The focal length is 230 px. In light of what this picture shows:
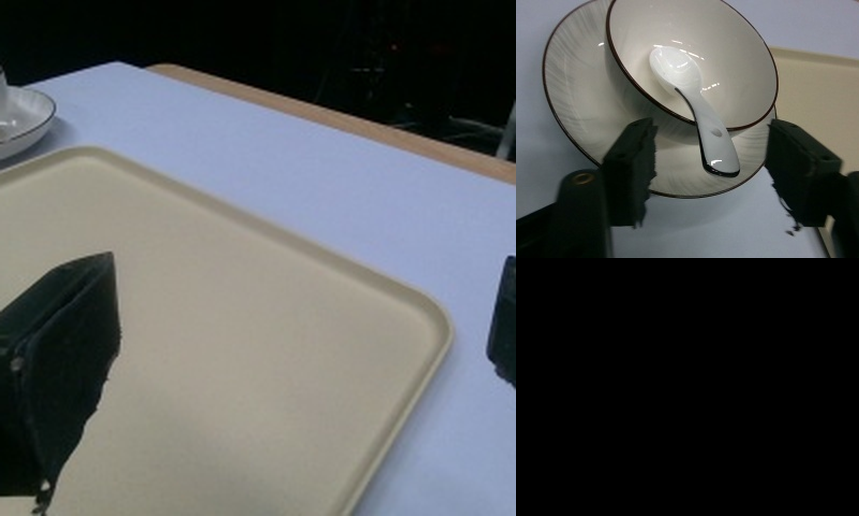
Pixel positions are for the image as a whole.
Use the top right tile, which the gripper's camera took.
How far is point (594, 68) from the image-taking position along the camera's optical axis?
174mm

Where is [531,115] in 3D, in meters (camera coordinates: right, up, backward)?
(-0.103, 0.009, -0.154)

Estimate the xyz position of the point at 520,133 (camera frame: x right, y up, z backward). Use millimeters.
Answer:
(-105, -3, -146)

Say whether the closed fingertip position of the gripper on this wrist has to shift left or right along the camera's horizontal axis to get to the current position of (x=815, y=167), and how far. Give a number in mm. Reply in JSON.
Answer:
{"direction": "right", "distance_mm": 30}

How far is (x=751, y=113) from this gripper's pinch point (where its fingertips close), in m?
0.05

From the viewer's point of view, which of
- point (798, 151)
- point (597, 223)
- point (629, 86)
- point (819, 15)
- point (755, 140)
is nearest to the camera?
point (597, 223)

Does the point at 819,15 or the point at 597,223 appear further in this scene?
the point at 819,15

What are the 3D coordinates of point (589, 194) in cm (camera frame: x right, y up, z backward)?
(-2.6, -1.7, -6.1)

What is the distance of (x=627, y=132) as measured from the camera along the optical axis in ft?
0.29

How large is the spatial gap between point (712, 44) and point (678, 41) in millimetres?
27

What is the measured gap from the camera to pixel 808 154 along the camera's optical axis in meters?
0.08

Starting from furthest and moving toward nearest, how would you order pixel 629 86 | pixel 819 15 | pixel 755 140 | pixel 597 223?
pixel 819 15 → pixel 755 140 → pixel 629 86 → pixel 597 223

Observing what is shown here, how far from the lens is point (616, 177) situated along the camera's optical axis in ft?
0.23

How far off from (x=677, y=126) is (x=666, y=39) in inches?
3.37

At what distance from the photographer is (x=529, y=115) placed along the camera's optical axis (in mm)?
153

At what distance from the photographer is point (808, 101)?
283 mm

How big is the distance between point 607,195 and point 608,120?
0.10 metres

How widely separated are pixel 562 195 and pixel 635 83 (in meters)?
0.07

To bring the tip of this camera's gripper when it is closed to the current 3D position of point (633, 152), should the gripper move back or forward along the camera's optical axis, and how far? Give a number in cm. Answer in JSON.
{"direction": "back", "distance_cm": 3.9}

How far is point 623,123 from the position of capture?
0.548 ft

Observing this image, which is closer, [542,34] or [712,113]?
[712,113]

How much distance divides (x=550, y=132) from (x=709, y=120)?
109 millimetres

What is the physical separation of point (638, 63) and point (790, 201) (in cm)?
13.0

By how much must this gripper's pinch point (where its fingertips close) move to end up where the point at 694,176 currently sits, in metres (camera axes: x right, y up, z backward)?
(-0.006, -0.025, -0.044)

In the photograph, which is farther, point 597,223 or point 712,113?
point 712,113

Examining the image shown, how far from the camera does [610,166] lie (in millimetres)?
70

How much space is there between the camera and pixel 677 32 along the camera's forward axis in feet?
0.57
